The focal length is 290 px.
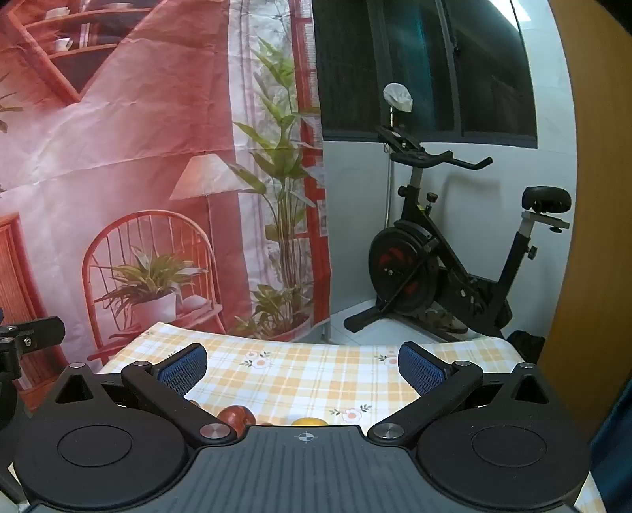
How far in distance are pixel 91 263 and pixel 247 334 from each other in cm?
58.9

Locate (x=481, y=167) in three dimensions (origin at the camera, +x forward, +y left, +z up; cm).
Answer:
(111.2, -82.5, 50.1)

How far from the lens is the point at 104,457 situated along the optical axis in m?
0.04

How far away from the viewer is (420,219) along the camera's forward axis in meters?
1.29

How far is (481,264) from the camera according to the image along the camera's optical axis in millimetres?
1291

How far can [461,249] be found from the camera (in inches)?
54.47

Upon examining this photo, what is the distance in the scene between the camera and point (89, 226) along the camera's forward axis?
591mm

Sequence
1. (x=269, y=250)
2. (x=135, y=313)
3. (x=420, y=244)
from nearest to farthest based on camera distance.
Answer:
(x=135, y=313) → (x=269, y=250) → (x=420, y=244)

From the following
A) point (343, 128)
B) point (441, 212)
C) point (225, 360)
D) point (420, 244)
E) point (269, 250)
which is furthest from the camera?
point (343, 128)

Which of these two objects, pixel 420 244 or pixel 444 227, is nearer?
pixel 420 244

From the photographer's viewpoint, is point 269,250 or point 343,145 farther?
point 343,145

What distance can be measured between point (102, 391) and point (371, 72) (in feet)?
6.87

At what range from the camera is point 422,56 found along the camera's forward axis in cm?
139.1

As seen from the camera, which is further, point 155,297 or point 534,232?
point 534,232

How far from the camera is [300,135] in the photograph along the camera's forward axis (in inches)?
38.23

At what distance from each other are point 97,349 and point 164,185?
0.50m

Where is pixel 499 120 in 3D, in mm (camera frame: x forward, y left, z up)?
(1106, -1013, 800)

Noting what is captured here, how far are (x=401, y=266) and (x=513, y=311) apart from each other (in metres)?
0.64

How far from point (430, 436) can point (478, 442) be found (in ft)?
0.04

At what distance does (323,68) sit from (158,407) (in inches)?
73.08

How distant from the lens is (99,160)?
1.851 feet

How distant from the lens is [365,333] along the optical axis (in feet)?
4.99

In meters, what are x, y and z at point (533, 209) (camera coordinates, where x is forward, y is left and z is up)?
(0.782, -0.815, 0.233)
